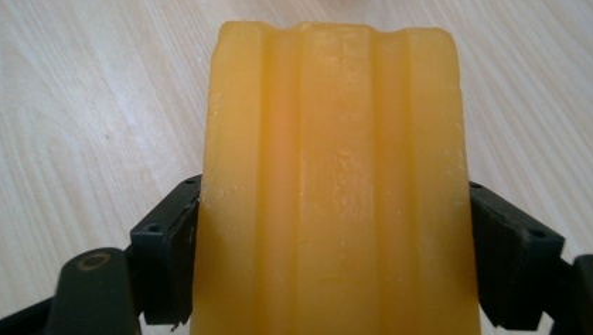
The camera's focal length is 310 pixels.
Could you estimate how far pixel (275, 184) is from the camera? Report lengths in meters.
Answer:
0.076
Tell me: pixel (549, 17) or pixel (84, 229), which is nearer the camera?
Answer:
pixel (84, 229)
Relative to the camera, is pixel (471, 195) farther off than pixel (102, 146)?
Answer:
No
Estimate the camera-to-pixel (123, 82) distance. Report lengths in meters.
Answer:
0.156
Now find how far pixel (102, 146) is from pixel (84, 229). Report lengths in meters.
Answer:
0.041
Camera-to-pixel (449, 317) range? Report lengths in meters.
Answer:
0.071
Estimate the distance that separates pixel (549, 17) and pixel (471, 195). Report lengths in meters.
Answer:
0.173
